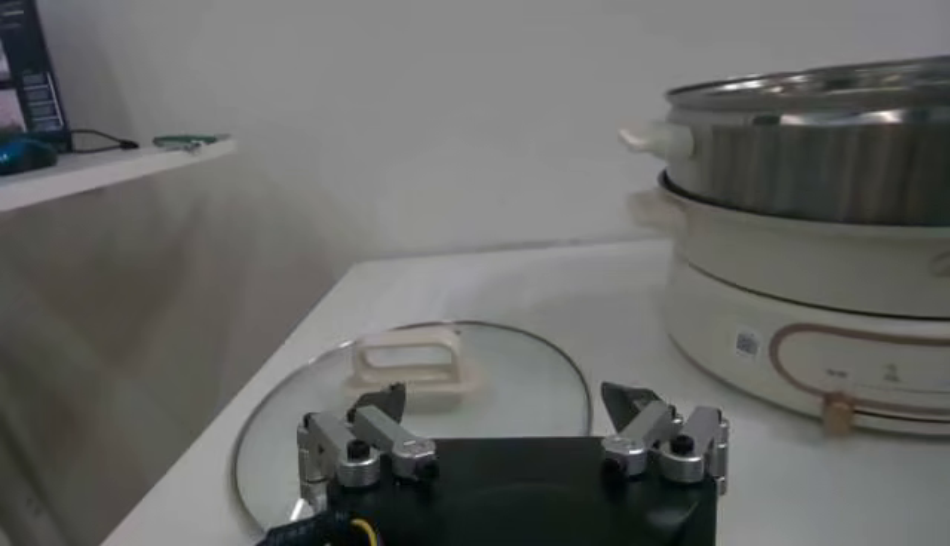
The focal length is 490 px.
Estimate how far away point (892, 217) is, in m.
0.262
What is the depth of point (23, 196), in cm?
37.2
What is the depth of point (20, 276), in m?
0.858
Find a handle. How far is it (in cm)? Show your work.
Location: (437, 336)
Opposite edges: (406, 330), (407, 382)
Size in pixels = √((407 − 406)² + (382 − 330)²) = 52 px
True size ≈ 4.2 cm
Distance from the camera = focal length × true size ÷ size in pixels = 490 × 4.2 ÷ 52 = 39.6 cm
